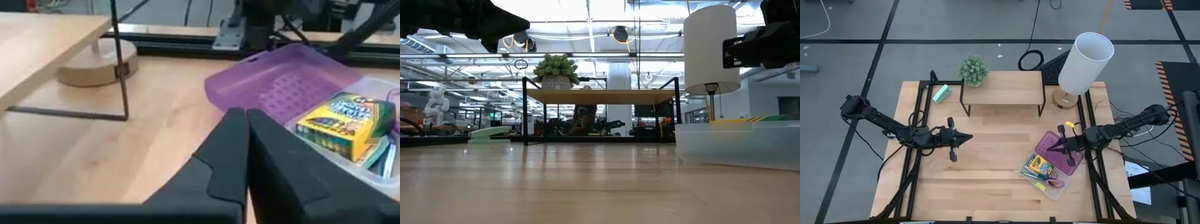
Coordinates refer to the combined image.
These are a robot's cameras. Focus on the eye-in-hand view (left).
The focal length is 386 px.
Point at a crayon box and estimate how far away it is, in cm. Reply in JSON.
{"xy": [343, 125], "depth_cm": 42.4}
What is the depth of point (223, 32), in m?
0.782
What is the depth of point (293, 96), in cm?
55.6
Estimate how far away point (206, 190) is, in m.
0.062
